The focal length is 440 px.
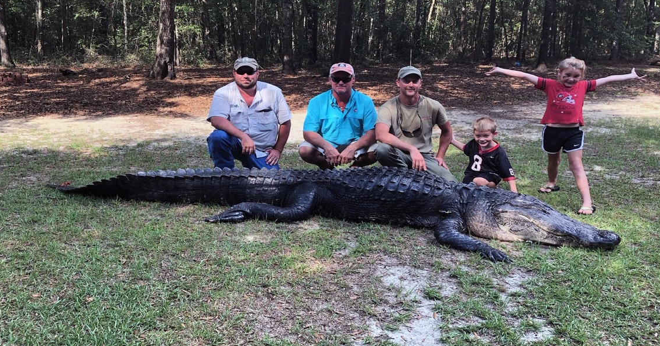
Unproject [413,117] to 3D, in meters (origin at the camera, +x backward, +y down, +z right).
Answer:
(-4.39, -0.56, 0.83)

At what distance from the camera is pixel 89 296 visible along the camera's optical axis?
2397mm

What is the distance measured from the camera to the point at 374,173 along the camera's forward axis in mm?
3880

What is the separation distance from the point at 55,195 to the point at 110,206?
0.71 meters

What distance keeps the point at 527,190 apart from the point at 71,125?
866 cm

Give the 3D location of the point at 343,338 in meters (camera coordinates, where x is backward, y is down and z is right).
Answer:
(-2.12, 0.80, 0.06)

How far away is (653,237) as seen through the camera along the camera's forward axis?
3.44 meters

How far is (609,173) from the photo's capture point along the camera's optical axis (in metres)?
5.52

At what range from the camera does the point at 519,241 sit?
11.3ft

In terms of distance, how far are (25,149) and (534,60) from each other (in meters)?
26.3

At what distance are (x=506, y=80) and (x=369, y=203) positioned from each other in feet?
51.2

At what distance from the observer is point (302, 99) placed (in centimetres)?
1329

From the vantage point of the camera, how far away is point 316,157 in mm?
4725

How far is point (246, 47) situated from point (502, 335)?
27986 millimetres

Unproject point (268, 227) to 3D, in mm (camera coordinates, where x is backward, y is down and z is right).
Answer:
(-3608, 446, -504)

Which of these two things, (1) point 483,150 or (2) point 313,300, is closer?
(2) point 313,300

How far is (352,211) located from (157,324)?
2036mm

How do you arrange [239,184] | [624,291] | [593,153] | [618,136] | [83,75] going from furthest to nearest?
[83,75], [618,136], [593,153], [239,184], [624,291]

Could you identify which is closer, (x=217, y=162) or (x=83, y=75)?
(x=217, y=162)

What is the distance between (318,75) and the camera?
17585mm

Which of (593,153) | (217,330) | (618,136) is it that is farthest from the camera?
(618,136)

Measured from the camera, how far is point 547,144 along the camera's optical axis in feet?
14.9

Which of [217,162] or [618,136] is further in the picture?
[618,136]
